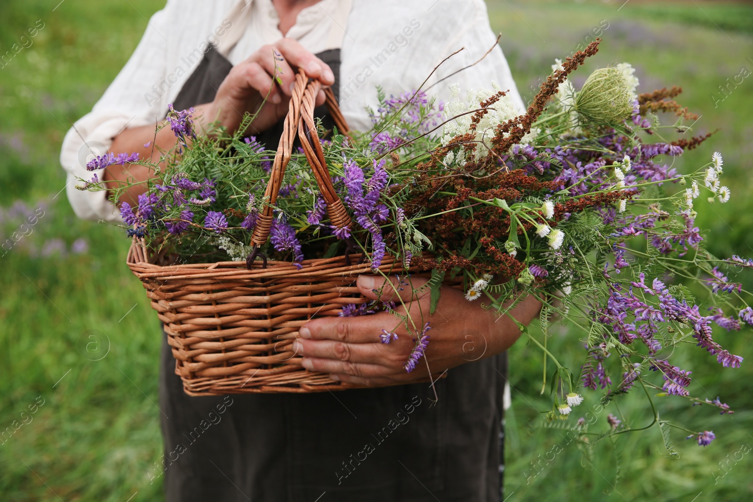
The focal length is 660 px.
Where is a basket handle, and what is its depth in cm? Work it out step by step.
Position in the image: (311, 152)
Opposite edges: (263, 244), (316, 80)
Size in pixels = √((316 - 263)² + (244 - 80)²) = 172 px
Actual size ≈ 17.4 cm
Depth = focal length · actual size / size in pixels = 660 · 17.4 / 172 = 66.8 cm
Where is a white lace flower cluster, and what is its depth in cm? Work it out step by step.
Position in the image: (483, 125)
Opposite edges: (442, 138), (512, 104)
Size in pixels = √((512 - 442)² + (138 - 104)²) = 78 px
Actual size ≈ 8.3 cm
Depth = focal length · actual size / size in pixels = 660 · 8.3 / 78 = 70.2 cm
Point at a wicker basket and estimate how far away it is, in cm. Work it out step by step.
Position in the image: (252, 293)
Opposite edges: (202, 395), (340, 113)
Size in pixels = √((340 - 202)² + (395 - 113)²) = 314 px
Actual size ≈ 34.5 cm
Depth = focal length · actual size / size in pixels = 660 · 34.5 / 314 = 72.5 cm
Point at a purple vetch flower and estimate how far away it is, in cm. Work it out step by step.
Position in the image: (111, 160)
Opposite edges: (86, 165), (138, 155)
Size in pixels = √((138 - 86)² + (165 - 155)²) = 53 px
Actual size ≈ 5.7 cm
Depth = focal length · actual size / size in pixels = 660 · 5.7 / 53 = 71.0 cm
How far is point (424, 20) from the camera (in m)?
0.872
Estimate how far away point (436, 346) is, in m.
0.733
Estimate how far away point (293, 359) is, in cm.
75.2
